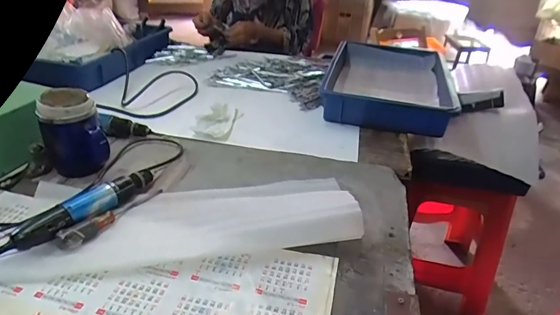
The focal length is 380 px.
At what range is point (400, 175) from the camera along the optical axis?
2.286 feet

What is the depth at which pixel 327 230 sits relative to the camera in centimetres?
50.3

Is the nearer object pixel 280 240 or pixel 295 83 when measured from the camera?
pixel 280 240

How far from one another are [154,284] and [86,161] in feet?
0.909

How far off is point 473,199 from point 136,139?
0.811 m

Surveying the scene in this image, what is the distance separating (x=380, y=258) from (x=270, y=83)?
0.668 meters

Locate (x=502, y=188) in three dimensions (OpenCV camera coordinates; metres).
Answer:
(0.504, 0.069, 0.868)

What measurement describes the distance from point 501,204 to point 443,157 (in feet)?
0.752

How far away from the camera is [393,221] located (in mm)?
566

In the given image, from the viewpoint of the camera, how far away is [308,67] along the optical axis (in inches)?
44.80

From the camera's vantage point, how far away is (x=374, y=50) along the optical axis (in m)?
1.133

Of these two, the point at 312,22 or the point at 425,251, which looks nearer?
the point at 425,251

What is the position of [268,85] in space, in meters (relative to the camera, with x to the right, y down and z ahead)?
(-0.033, -0.199, 1.053)

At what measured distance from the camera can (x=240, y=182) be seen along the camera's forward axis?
2.230 feet

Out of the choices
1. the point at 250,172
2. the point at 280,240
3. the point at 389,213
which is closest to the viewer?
the point at 280,240

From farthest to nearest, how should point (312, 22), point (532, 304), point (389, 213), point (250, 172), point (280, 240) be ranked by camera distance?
1. point (312, 22)
2. point (532, 304)
3. point (250, 172)
4. point (389, 213)
5. point (280, 240)

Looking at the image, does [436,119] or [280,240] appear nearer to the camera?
[280,240]

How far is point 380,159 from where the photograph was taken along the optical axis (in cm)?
72.3

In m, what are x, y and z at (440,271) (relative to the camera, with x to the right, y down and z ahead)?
(0.464, 0.329, 1.106)

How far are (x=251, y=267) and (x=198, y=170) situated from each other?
0.831 ft

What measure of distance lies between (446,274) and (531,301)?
38.8cm

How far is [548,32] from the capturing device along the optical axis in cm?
225.6

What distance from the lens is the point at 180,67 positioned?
112.6 centimetres
